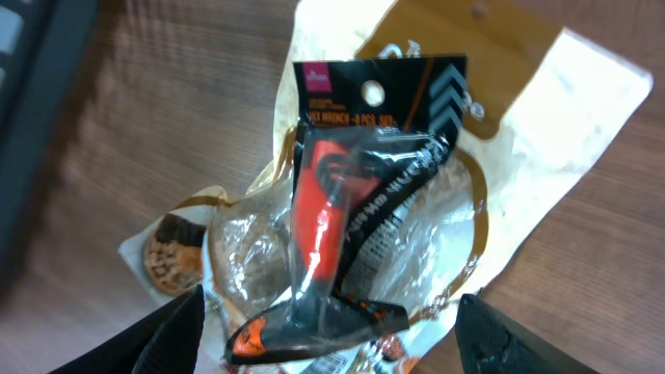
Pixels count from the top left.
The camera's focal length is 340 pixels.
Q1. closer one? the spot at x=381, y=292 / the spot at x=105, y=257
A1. spot at x=381, y=292

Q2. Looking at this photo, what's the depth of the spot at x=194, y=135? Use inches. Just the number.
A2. 8.7

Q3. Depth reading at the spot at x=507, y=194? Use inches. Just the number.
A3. 5.9

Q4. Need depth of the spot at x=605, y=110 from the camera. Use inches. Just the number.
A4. 5.7

